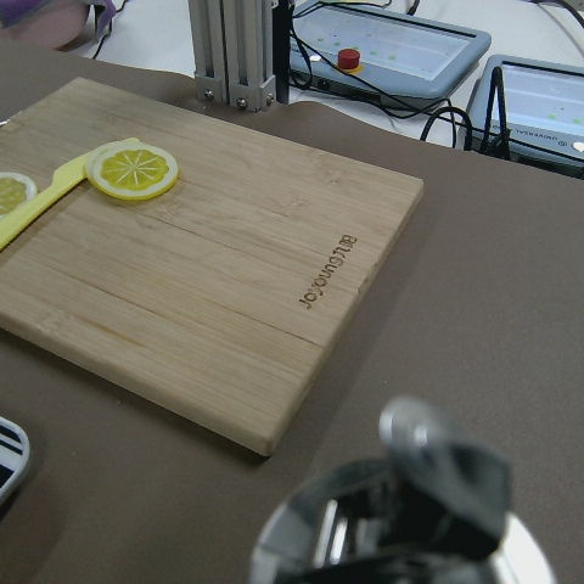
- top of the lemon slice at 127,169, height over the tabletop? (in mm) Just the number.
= 27
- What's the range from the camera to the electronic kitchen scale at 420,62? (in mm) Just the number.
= 728
